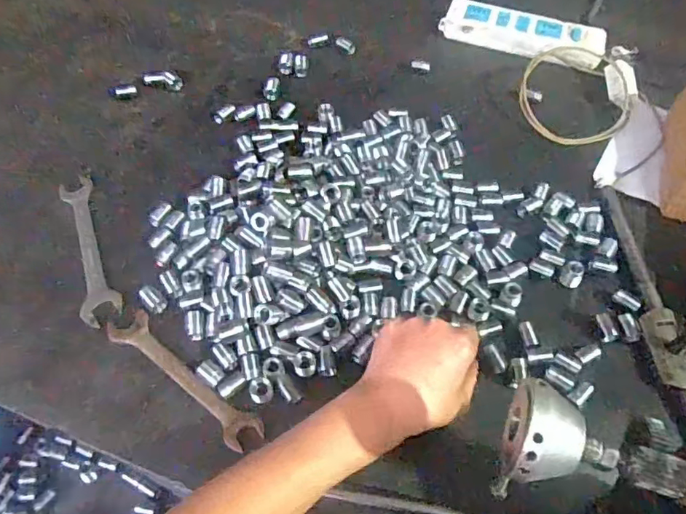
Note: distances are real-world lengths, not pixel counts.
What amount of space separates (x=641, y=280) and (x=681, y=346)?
0.071m

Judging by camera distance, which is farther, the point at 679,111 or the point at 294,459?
the point at 679,111

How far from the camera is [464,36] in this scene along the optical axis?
707 mm

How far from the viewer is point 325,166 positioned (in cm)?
56.5

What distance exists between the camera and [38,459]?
627 millimetres

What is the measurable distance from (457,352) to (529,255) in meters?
0.193

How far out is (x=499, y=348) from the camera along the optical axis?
1.553 ft

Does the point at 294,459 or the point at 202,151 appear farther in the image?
the point at 202,151

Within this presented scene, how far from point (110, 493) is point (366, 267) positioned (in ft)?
1.351

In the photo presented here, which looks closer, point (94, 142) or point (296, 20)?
point (94, 142)

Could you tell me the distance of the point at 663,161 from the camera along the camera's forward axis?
596 mm

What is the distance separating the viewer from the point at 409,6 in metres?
0.729

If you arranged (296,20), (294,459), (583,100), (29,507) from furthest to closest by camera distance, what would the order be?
(296,20) → (583,100) → (29,507) → (294,459)

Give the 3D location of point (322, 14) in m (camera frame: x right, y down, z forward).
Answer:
(-0.029, -0.336, 0.732)

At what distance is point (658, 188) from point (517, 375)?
0.293 m

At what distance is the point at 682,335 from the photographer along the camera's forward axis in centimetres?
48.1

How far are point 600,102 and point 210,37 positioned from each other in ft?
1.733

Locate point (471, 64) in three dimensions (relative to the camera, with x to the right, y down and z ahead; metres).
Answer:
(0.174, -0.261, 0.713)

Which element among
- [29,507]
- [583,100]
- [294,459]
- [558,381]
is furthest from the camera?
[583,100]

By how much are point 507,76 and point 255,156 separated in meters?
0.359

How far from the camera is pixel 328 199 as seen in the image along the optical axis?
52.7 centimetres

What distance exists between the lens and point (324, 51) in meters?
0.702

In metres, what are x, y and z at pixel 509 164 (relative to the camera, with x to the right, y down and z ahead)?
(0.223, -0.124, 0.707)
